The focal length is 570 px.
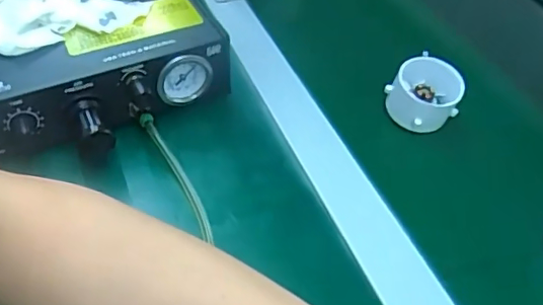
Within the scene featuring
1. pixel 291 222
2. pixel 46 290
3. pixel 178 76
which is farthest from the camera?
pixel 178 76

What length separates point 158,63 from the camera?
0.423 metres

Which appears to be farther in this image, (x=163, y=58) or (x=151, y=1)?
(x=151, y=1)

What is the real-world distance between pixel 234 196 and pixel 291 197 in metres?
0.042

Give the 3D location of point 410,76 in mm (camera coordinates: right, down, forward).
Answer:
(114, -63, 480)

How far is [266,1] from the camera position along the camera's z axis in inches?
26.29

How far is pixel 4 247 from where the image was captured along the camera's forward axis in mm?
277

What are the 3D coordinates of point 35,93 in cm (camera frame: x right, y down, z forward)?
(-16.8, -4.2, 38.8)

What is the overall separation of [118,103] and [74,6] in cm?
9.8

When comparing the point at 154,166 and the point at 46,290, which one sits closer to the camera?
the point at 46,290

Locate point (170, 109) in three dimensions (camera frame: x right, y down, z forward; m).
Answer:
(-0.082, -0.035, 0.452)

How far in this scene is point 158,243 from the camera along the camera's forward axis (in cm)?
29.9

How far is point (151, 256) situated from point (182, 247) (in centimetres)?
1.9

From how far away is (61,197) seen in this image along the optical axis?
1.002 feet

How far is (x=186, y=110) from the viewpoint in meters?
0.457

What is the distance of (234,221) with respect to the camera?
0.394 metres

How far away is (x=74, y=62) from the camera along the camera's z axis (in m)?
0.408

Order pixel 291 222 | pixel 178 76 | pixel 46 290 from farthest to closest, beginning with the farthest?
pixel 178 76
pixel 291 222
pixel 46 290

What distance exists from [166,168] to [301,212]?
0.102 meters

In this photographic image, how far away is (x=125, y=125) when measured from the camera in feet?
1.421

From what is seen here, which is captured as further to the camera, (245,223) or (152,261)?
(245,223)

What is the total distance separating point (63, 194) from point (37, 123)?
0.115 meters

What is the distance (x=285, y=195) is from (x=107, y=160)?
13.3cm
